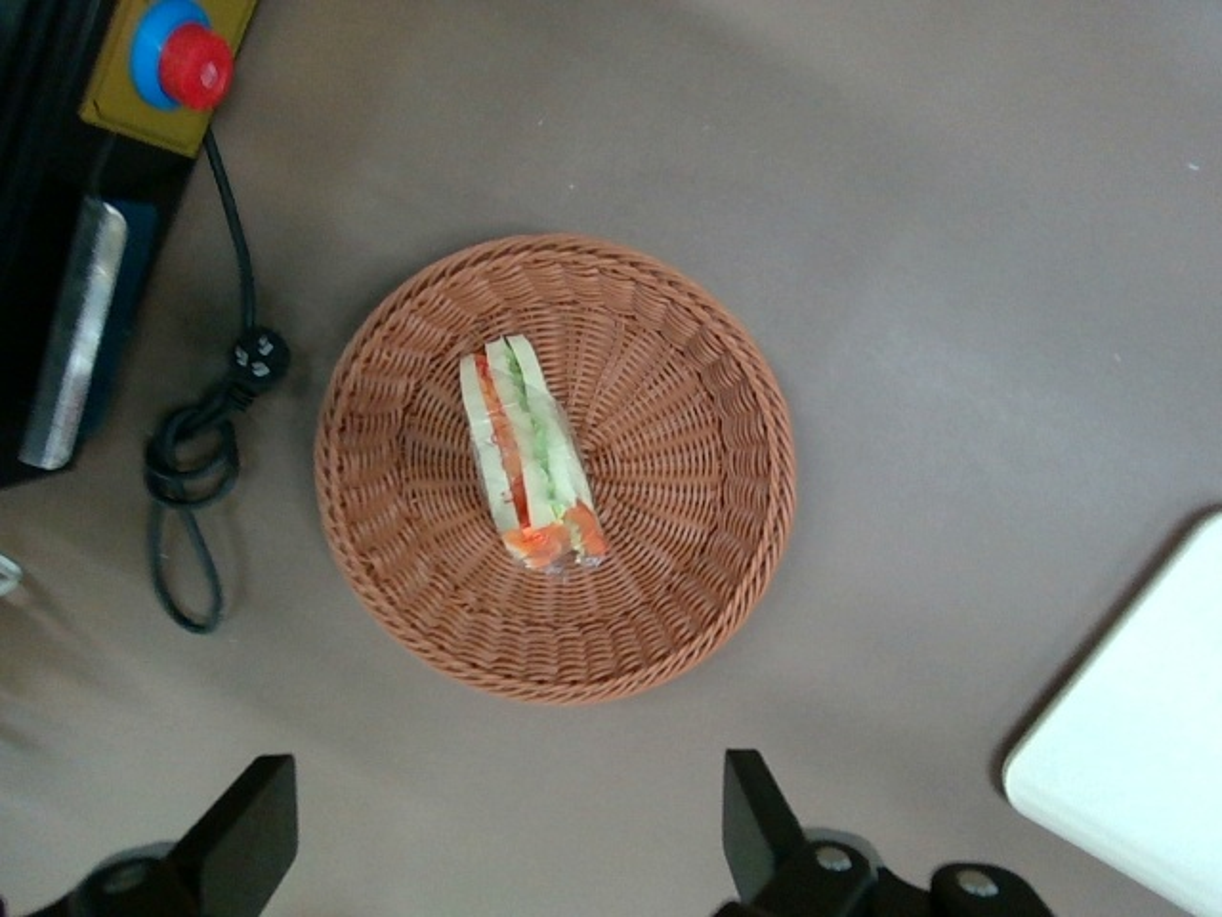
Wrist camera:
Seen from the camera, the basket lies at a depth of 48 cm.
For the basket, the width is 29 cm.
